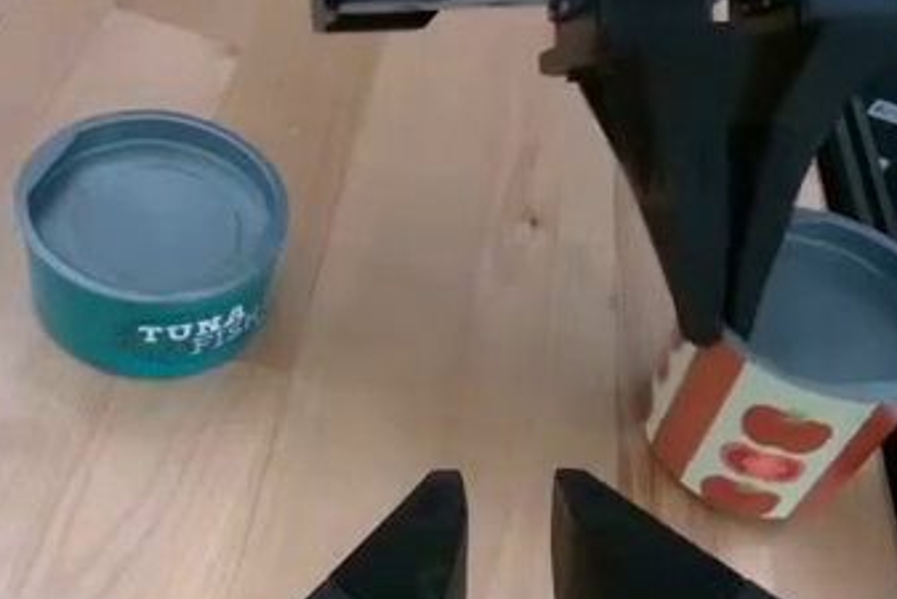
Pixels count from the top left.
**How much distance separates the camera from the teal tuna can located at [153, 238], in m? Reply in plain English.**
The teal tuna can located at [153, 238] lies at roughly 0.213 m from the camera.

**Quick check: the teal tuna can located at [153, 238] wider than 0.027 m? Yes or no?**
yes

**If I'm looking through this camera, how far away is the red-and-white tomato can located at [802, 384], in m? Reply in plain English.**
The depth of the red-and-white tomato can located at [802, 384] is 0.198 m.

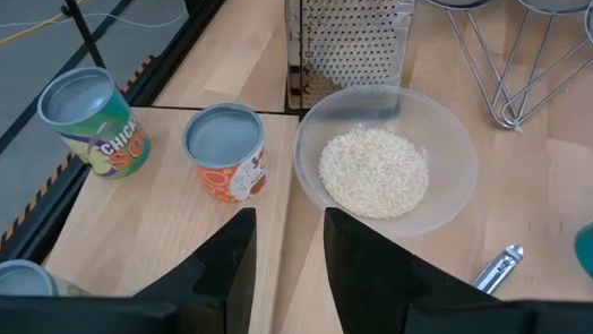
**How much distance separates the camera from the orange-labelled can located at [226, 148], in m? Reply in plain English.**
The orange-labelled can located at [226, 148] lies at roughly 0.292 m from the camera.

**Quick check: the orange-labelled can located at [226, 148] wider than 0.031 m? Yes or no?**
yes

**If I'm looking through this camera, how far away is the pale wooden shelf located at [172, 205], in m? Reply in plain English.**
The depth of the pale wooden shelf located at [172, 205] is 0.327 m.

